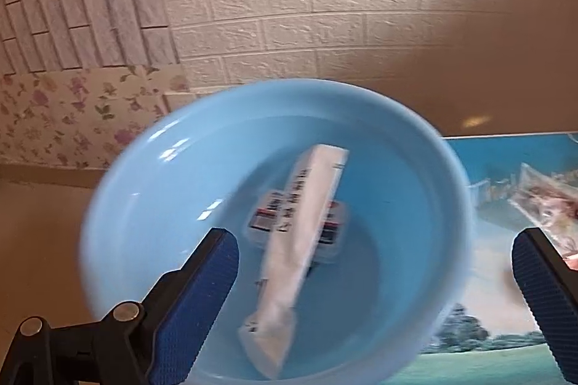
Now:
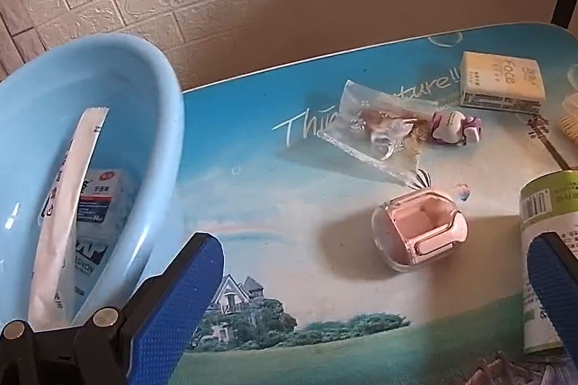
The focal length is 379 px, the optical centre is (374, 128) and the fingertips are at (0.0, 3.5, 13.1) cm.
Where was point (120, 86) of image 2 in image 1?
[365, 136]
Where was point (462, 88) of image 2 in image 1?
out of view
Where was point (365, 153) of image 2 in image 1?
[536, 220]
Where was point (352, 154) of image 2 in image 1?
[529, 219]
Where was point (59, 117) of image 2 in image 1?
[273, 141]
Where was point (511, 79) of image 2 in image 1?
out of view
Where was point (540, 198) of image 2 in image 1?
out of view
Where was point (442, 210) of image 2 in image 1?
out of view
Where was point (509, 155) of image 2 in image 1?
out of view
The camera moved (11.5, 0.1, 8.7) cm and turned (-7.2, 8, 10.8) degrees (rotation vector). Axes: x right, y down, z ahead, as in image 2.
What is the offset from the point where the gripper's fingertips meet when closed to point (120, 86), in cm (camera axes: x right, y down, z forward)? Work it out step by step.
Match in image 1: (365, 136)
Lens distortion: too large to triangulate
Estimated depth: about 20.8 cm
Right of the camera: about -16.7 cm
Down from the camera: about -2.8 cm
Offset = (right, down, depth) - fingertips = (-16.7, -2.8, 20.8) - (0.0, 3.5, 13.1) = (-16.7, -6.3, 7.7) cm
Is that point where the fingertips would close? no
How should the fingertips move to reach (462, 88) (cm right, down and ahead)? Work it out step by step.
Match in image 1: out of view, so can't triangulate
Estimated depth: about 28.0 cm
Right of the camera: about 6.7 cm
Down from the camera: about -3.0 cm
Offset = (right, down, depth) - fingertips = (6.7, -3.0, 28.0) - (0.0, 3.5, 13.1) = (6.7, -6.5, 14.9) cm
Is that point where the fingertips would close? no
